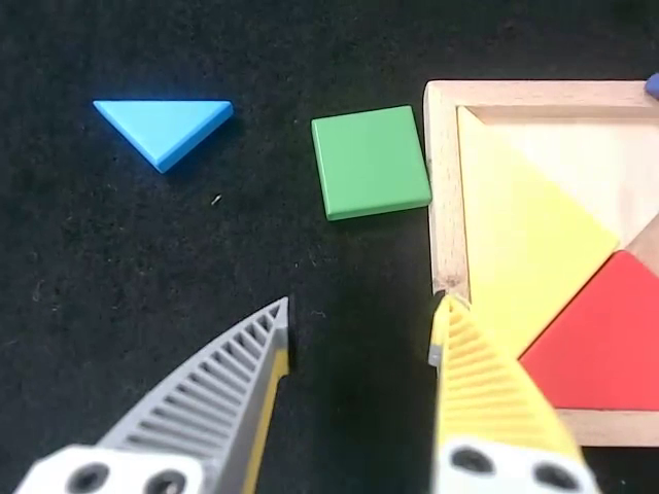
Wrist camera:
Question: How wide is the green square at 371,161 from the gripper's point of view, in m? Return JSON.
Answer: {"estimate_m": 0.04}

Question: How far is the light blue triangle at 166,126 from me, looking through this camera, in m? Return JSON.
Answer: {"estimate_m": 0.16}

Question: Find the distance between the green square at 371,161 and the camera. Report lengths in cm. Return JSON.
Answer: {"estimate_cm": 16}

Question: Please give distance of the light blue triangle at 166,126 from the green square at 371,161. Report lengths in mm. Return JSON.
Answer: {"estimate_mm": 70}

